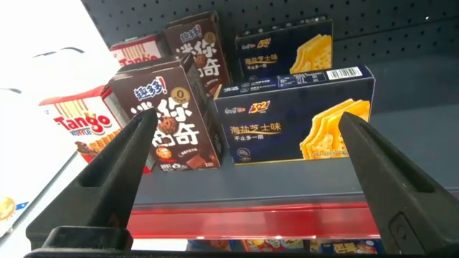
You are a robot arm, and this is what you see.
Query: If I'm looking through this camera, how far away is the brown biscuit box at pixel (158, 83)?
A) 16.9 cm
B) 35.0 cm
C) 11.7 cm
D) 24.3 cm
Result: D
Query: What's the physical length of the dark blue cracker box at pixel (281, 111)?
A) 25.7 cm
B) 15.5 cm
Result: B
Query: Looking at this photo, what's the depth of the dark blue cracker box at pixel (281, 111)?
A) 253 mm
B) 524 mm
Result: A
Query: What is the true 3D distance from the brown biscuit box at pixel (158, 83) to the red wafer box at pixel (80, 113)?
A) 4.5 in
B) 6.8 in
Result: A
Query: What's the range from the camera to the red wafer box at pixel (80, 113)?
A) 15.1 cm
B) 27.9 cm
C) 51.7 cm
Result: B
